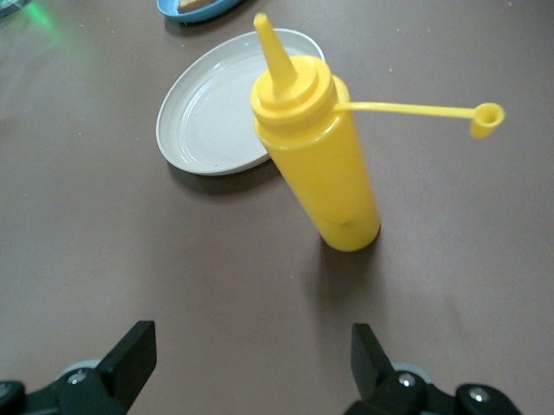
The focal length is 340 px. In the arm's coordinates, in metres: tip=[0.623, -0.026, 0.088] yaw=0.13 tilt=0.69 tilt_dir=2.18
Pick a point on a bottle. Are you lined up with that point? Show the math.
Bottle: at (310, 140)
Going straight down, the gripper lands at: (308, 345)
Offset right in the image ~ 0.045 m
Offset up in the image ~ 0.072 m
Image right, in the arm's axes = (cos(yaw), sin(yaw)) = (cos(0.13), sin(0.13)) = (0.992, 0.130)
Image up, in the arm's axes = (-sin(yaw), cos(yaw)) = (-0.130, 0.992)
Move = offset right * image right + offset up * image up = 0.045 * (0.992, 0.130) + 0.072 * (-0.130, 0.992) = (0.035, 0.077) m
New position = tip + move = (0.623, -0.026) + (0.035, 0.077) = (0.658, 0.051) m
Distance to move = sqrt(0.035**2 + 0.077**2) = 0.085 m
Lined up (within 0.02 m)? 0.085 >= 0.02, so no
